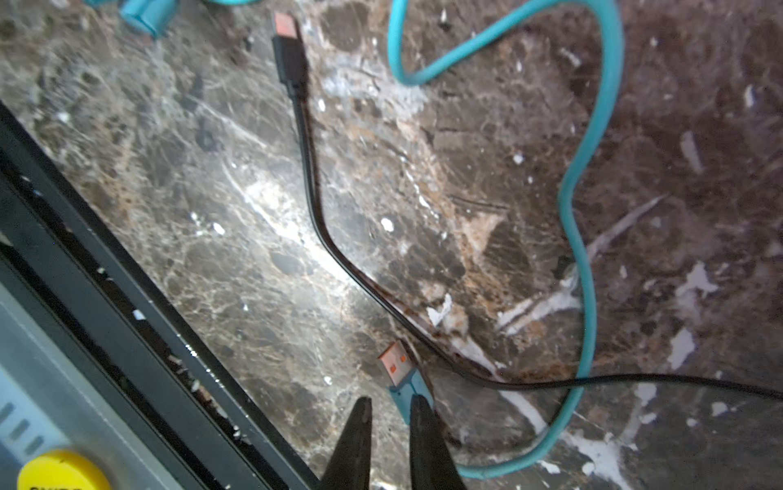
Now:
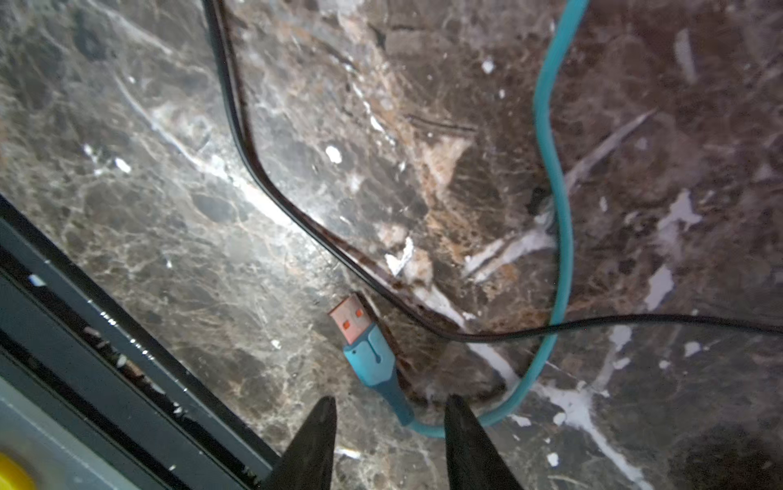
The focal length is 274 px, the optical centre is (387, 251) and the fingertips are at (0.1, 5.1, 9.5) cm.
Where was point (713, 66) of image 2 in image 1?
[717, 160]
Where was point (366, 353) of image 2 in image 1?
[408, 394]
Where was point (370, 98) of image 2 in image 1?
[420, 182]
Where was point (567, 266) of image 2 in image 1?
[591, 325]
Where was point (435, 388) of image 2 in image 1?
[468, 430]
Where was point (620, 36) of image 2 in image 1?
[632, 136]
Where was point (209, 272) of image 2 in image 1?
[277, 316]
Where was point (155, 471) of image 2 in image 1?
[213, 488]
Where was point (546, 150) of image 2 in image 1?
[568, 224]
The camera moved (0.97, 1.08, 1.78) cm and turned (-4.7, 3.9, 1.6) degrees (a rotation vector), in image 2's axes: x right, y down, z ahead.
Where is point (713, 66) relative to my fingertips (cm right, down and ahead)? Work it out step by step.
Same point in image 1: (717, 160)
Lens distortion: small, but non-square pixels can throw off triangulation
Depth ≈ 8.1 cm
Right of the camera ≈ 9.6 cm
Down from the camera ≈ -5.1 cm
From the fingertips = (right, down, depth) - fingertips = (9.6, -5.1, 8.1) - (0.1, 5.1, 9.5) = (9.5, -10.2, -1.4) cm
Between the fingers? no
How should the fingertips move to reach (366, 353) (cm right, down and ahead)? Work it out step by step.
Same point in image 1: (408, 394)
Lens distortion: small
With the camera's turn undone = (408, 394) rotated by (4.7, -3.9, -1.6) degrees = (392, 366)
Parallax in x = 392 - 366 = 26 px
Pixels from centre = 392 - 387 = 5 px
Depth = (focal length · move right - pixels from centre · move ahead) / parallax = (274 · 0.97 - 5 · 1.78) / 26 = (265.78 - 8.9) / 26 = 256.88 / 26 = 9.9 cm
Right of the camera ≈ -0.8 cm
Down from the camera ≈ 3.4 cm
From the fingertips = (right, down, depth) - fingertips = (-0.8, 3.4, 9.9) - (0.1, 5.1, 9.5) = (-0.9, -1.7, 0.4) cm
Between the fingers? maybe
